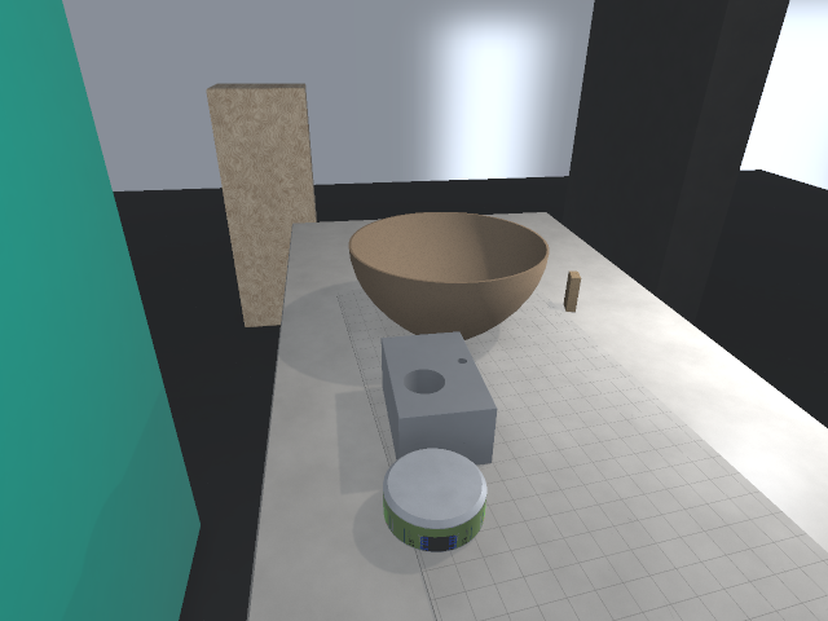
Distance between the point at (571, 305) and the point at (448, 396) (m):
0.359 metres
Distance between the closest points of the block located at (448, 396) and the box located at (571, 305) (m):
0.246 metres
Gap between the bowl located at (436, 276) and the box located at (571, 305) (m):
0.073 metres
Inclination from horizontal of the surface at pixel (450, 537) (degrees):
90°
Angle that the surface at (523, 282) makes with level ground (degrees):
82°
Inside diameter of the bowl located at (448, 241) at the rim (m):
0.249 metres
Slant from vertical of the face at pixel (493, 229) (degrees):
9°
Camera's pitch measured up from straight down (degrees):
62°
